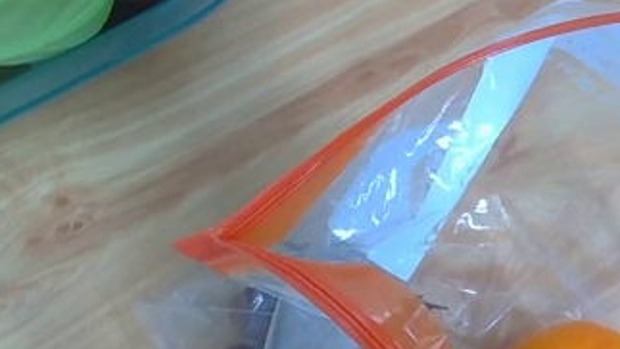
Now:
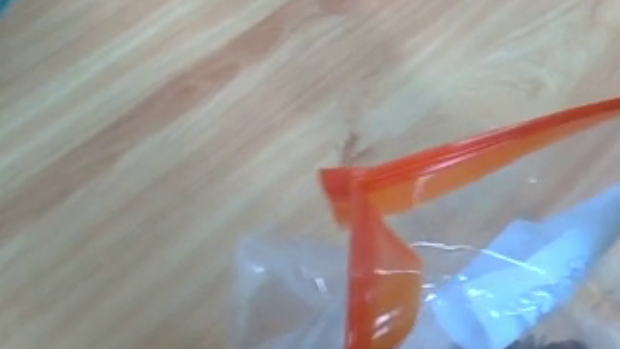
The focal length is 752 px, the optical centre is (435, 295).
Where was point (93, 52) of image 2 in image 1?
[292, 31]
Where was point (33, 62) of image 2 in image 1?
[241, 34]
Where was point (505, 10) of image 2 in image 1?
out of view
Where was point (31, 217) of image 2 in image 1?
[220, 172]
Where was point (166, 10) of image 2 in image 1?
out of view
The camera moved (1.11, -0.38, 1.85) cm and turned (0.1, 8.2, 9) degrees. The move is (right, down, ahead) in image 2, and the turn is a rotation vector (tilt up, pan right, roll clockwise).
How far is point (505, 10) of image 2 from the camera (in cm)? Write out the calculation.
Same point in image 1: out of view, so can't triangulate
Depth ≈ 38.4 cm
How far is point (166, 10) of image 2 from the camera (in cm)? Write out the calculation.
Same point in image 1: out of view, so can't triangulate
Depth ≈ 31.5 cm
